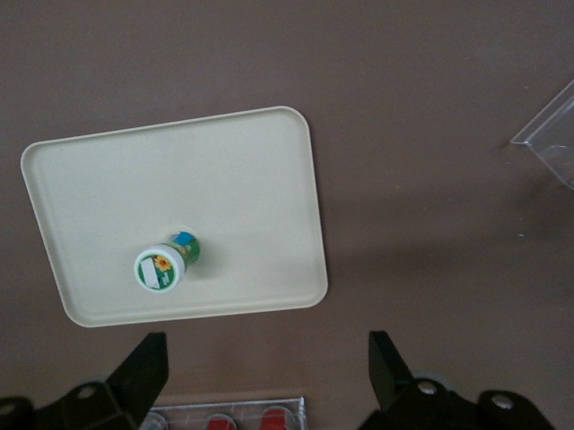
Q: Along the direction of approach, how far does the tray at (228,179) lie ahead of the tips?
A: roughly 30.5 cm
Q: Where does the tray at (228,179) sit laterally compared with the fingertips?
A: 7.4 cm left
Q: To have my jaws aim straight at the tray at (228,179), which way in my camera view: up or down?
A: up
